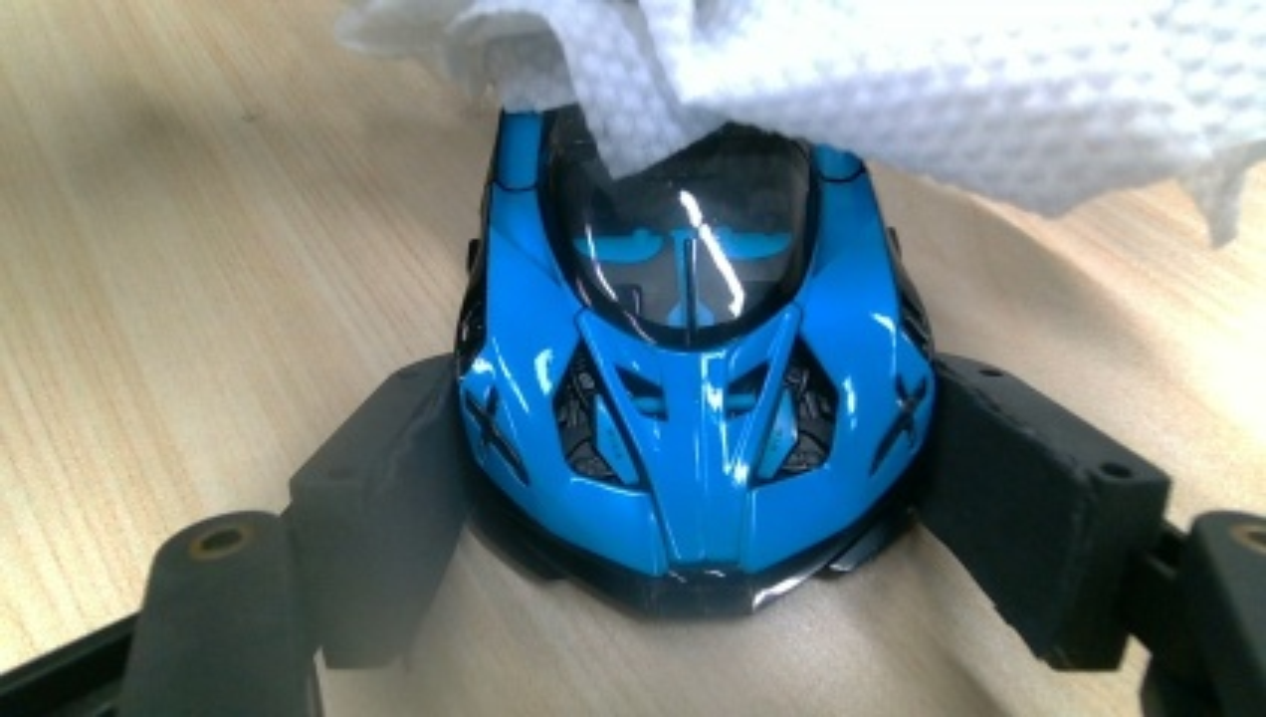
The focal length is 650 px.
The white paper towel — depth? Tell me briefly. Looking through the camera, the white paper towel is about 7.5 centimetres away.
